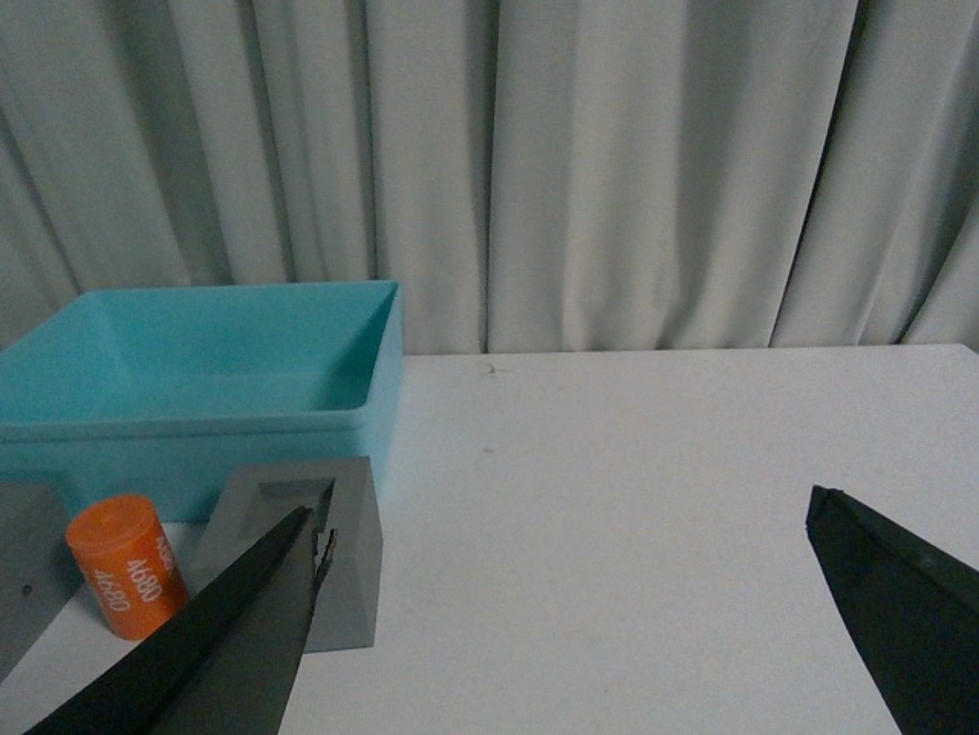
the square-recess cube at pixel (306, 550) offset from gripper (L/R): left: 3.7 centimetres
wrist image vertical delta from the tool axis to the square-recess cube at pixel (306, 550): down: 0.2 centimetres
